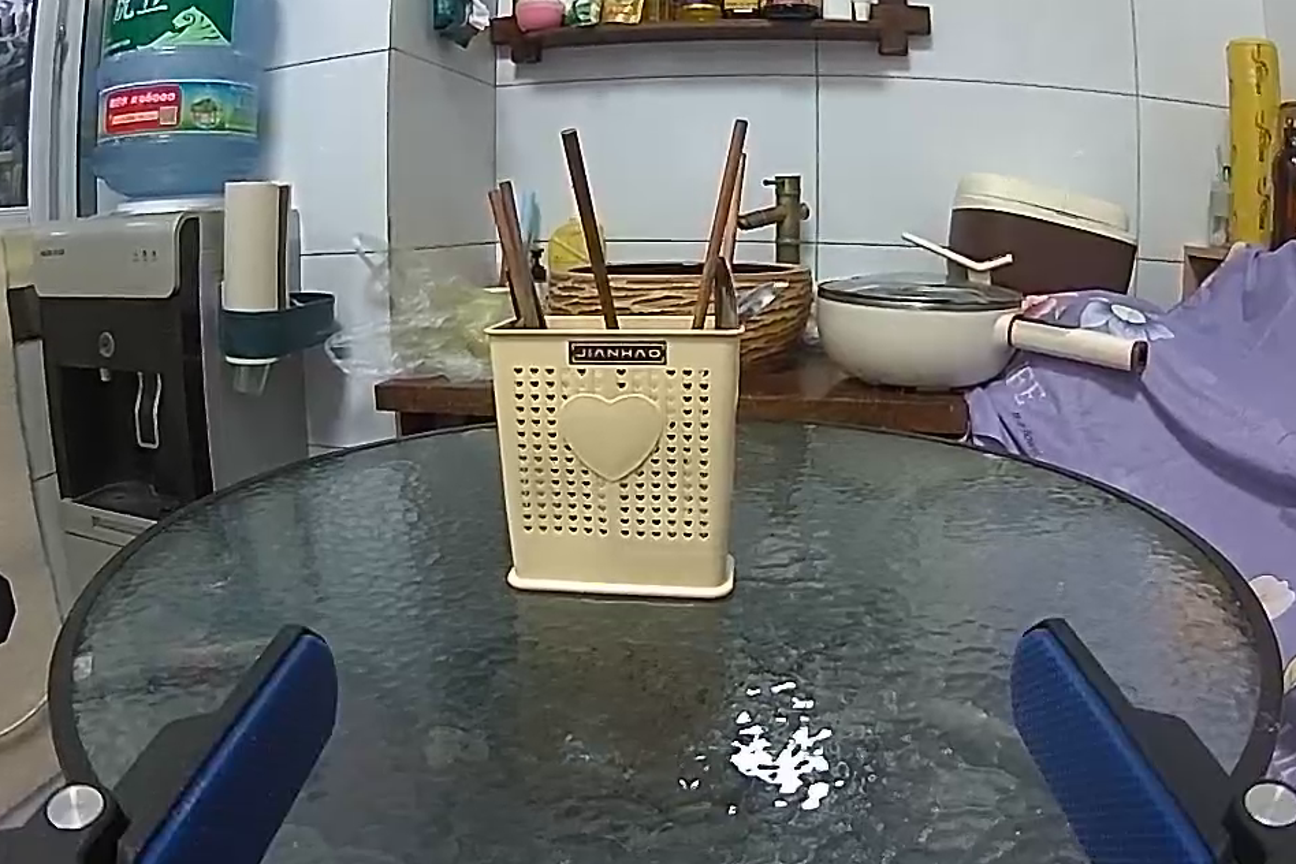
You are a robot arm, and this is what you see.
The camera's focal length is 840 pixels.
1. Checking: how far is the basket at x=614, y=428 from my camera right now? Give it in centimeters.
46.4 centimeters
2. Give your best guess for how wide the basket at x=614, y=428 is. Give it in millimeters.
132 millimeters
